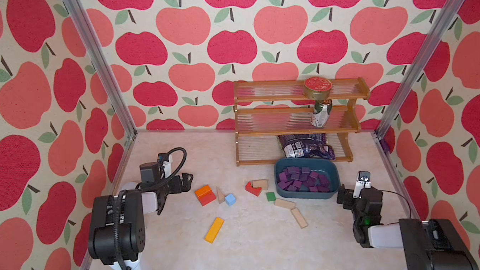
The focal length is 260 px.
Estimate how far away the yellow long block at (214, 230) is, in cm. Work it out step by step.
Endpoints: (208, 242), (220, 218)
Physical span ≈ 9.1 cm
Span in the image = sqrt((220 - 208)^2 + (242 - 218)^2) = 27 px
Distance = focal length * physical span / span in the image = 260 * 9.1 / 27 = 87.6 cm
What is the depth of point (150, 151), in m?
1.16
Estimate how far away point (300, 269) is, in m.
0.85
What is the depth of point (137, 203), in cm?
53.9
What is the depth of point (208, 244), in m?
0.89
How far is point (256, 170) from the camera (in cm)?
109.8
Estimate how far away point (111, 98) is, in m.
1.08
